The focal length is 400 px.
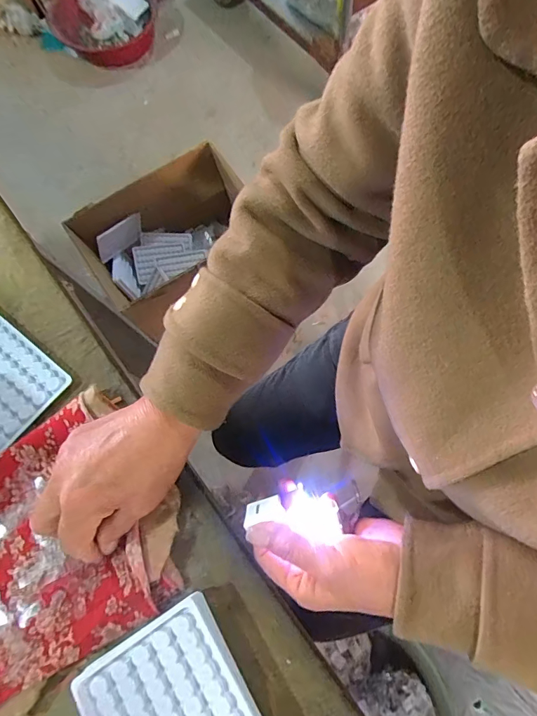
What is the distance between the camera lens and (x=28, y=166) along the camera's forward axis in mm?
1357

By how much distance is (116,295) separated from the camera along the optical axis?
92.7 centimetres

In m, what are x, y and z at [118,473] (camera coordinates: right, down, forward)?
(-0.096, 0.076, 0.282)

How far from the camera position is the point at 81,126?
1.290m

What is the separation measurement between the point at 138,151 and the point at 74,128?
0.194 m

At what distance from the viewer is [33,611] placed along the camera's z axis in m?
0.321

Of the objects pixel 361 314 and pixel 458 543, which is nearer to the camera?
pixel 458 543

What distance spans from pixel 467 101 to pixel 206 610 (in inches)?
13.99

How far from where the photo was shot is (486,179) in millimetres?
159

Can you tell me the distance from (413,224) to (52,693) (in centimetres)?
40.2

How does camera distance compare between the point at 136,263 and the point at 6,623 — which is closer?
the point at 6,623

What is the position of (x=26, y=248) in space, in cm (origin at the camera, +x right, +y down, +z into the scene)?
(-23.5, -11.2, 42.7)

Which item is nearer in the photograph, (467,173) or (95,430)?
(467,173)

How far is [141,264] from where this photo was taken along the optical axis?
1.033 m

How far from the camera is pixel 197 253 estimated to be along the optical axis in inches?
40.48

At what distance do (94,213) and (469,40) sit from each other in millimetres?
924

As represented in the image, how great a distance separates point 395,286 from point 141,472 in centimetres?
20.9

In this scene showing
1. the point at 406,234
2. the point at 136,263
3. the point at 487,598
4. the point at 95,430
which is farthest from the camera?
the point at 136,263

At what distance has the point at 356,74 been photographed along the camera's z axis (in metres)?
0.208

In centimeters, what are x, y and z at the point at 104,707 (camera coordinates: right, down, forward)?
(-10.5, 23.2, 28.9)

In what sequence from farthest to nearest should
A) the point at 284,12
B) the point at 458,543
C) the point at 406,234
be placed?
the point at 284,12
the point at 458,543
the point at 406,234

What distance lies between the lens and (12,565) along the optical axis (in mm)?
333

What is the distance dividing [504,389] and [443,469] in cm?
6.4
